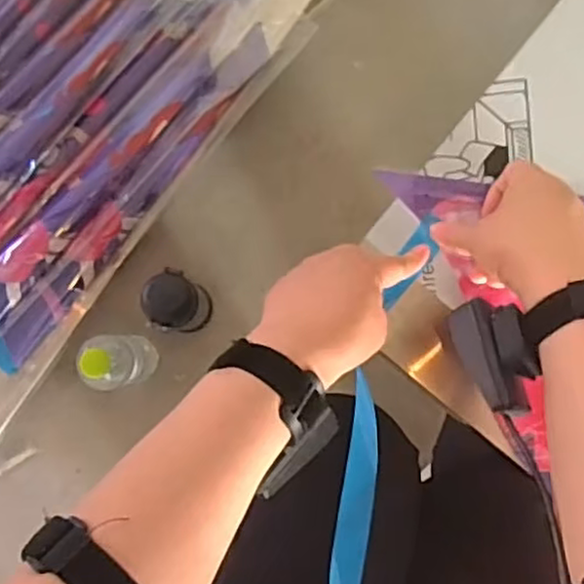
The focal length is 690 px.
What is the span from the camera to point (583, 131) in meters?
0.526

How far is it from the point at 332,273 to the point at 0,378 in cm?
57.6

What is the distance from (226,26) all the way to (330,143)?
0.203m

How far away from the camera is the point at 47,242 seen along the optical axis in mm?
830

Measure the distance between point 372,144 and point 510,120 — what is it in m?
0.440

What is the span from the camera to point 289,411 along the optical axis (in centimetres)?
37.3

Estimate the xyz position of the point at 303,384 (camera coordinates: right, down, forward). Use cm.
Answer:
(0.6, 5.2, 38.1)

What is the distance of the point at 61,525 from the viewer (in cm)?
30.7

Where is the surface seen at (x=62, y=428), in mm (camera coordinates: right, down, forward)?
(-325, 195, 960)

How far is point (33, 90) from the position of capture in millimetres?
839

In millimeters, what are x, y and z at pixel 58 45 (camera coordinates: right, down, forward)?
(-283, -295, 848)

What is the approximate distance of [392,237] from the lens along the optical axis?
51.7cm

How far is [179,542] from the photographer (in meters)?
0.313

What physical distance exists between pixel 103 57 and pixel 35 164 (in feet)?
0.512

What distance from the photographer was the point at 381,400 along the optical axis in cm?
53.7

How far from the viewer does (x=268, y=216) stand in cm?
97.5
